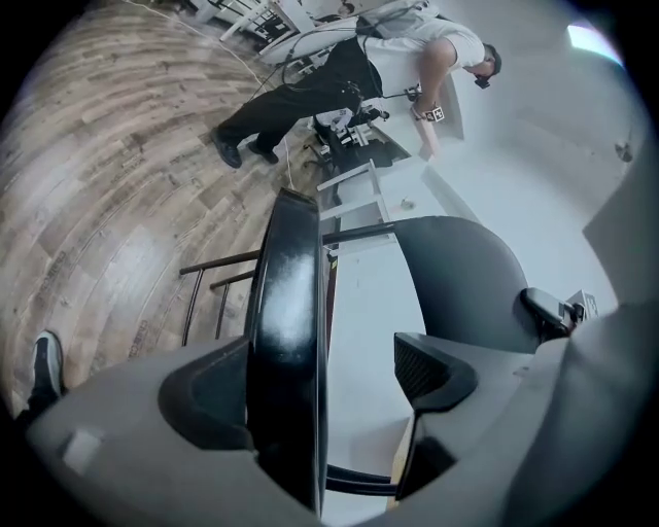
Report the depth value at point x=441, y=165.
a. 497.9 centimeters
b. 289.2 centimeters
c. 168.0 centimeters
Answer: c
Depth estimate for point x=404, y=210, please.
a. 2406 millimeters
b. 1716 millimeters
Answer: b
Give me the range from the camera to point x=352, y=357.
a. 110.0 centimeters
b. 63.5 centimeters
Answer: a
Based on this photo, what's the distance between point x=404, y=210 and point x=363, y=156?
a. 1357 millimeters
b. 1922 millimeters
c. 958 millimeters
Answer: c
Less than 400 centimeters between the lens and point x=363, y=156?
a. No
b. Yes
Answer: b
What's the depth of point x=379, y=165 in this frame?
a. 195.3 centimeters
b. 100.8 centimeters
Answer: a
